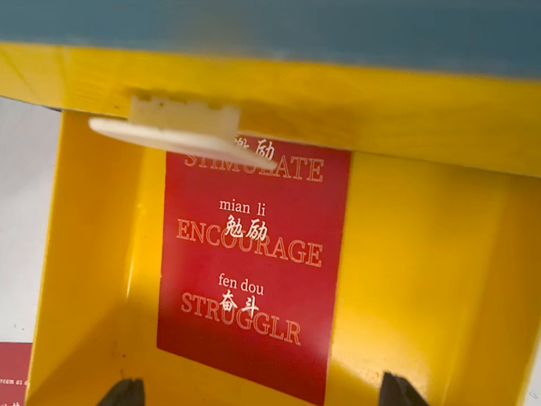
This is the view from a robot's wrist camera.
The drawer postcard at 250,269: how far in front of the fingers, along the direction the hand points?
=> 9.2 cm.
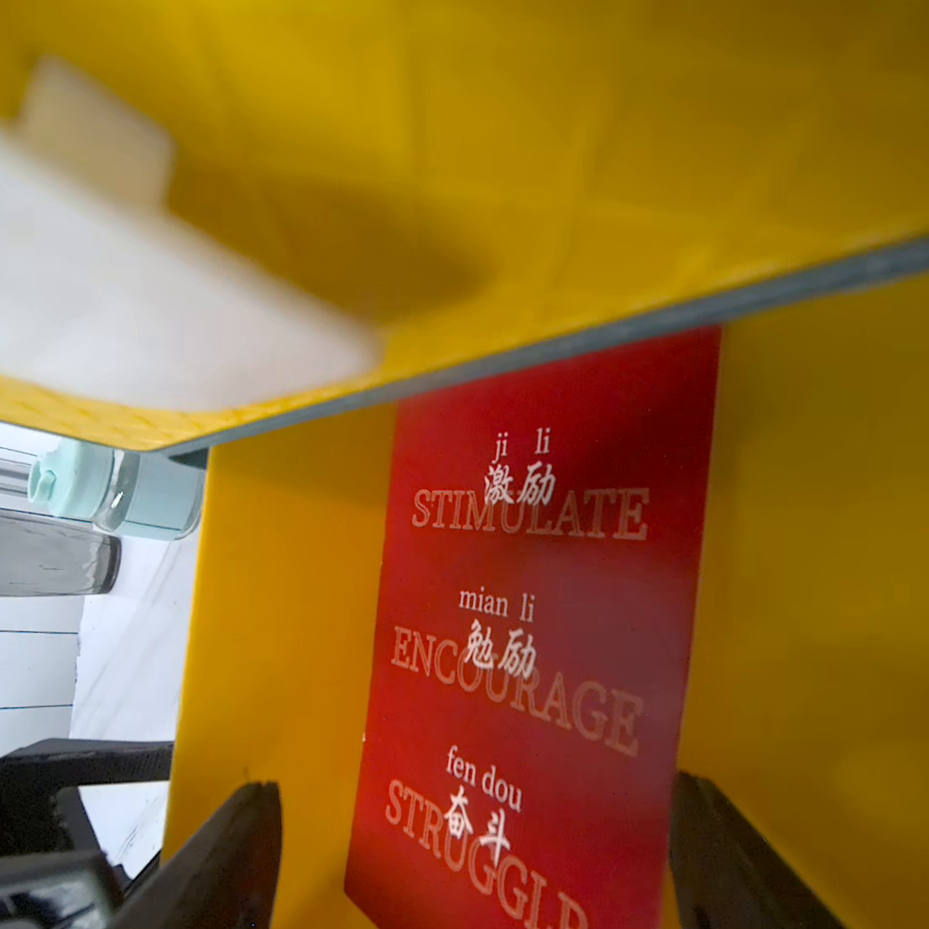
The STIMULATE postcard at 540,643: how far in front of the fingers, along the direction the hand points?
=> 3.8 cm.
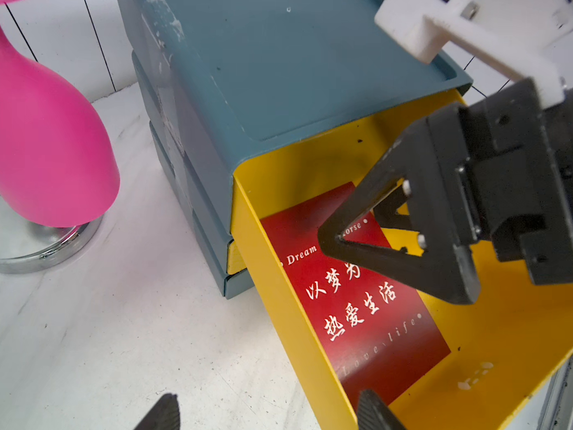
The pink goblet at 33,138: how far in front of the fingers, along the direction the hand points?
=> 10.0 cm.
